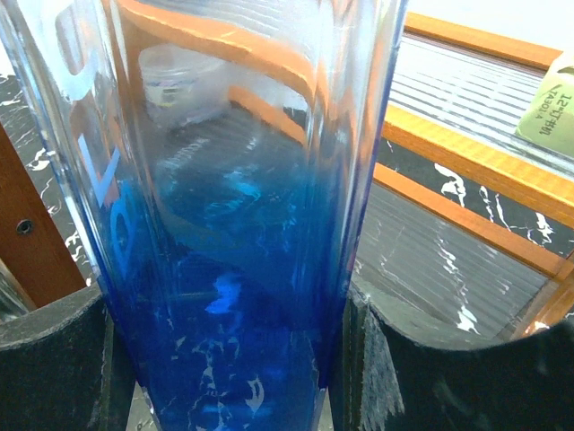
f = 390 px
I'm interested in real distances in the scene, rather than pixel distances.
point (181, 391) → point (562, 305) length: 9 inches
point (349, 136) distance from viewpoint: 3 inches
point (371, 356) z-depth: 3 inches
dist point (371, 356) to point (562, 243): 14 inches
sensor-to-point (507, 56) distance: 10 inches
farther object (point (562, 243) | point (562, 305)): point (562, 243)
